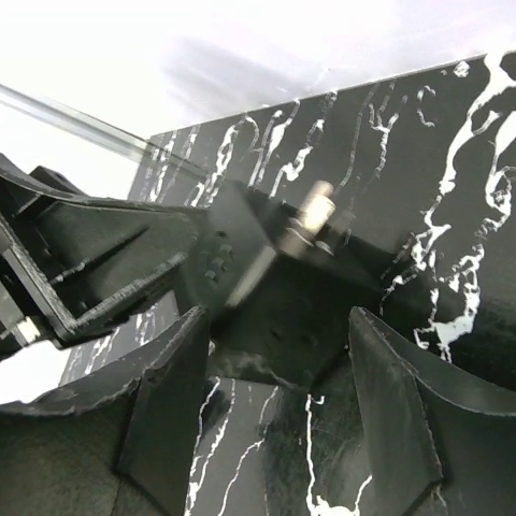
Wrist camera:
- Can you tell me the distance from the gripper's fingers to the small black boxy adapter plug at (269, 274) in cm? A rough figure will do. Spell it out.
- two centimetres
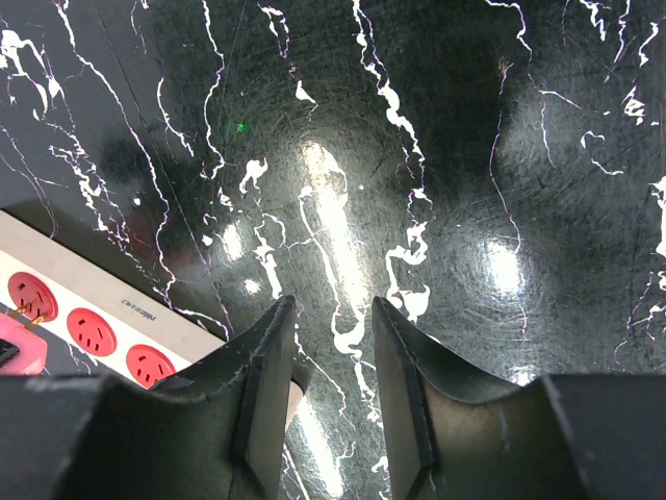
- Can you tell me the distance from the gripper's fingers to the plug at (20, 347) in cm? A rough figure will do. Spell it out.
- twenty centimetres
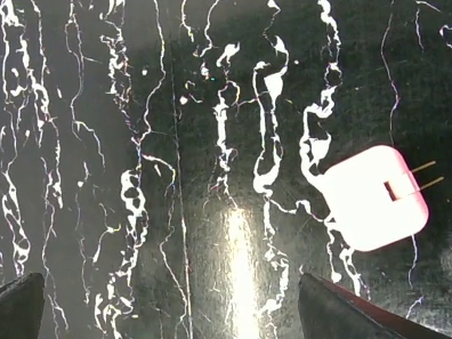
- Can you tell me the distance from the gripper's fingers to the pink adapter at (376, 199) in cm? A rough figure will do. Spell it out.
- twenty-one centimetres
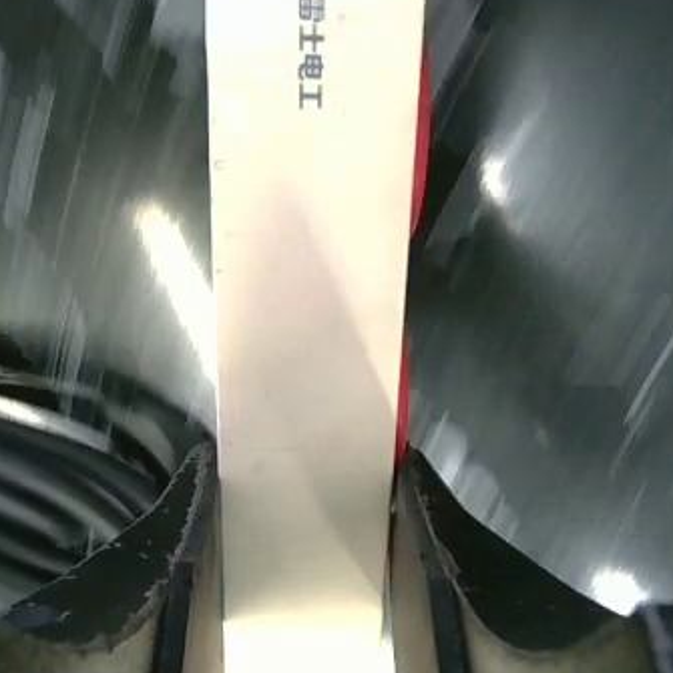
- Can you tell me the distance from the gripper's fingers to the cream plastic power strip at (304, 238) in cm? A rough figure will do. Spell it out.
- five centimetres
